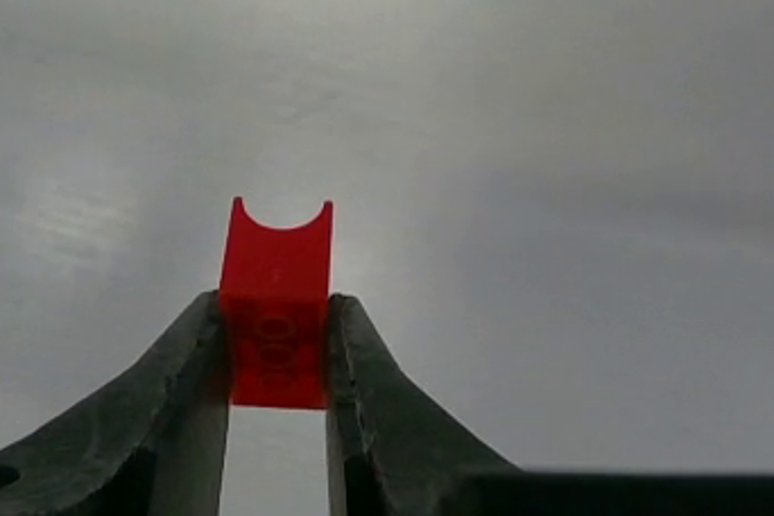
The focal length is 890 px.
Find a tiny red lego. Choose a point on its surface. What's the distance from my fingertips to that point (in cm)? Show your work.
Where the fingertips would meet: at (278, 314), depth: about 14.9 cm
Tiny red lego: at (277, 299), depth: about 13.5 cm
Ahead = object depth - fingertip depth = 13.5 - 14.9 = -1.4 cm
Right of the fingertips: about 0.0 cm
Down from the fingertips: about -0.4 cm
Distance = sqrt(ahead^2 + right^2 + down^2) = sqrt((-1.4)^2 + 0.0^2 + (-0.4)^2) = 1.5 cm
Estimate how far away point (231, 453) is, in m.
0.278
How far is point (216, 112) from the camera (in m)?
0.254
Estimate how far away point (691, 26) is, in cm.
22.0
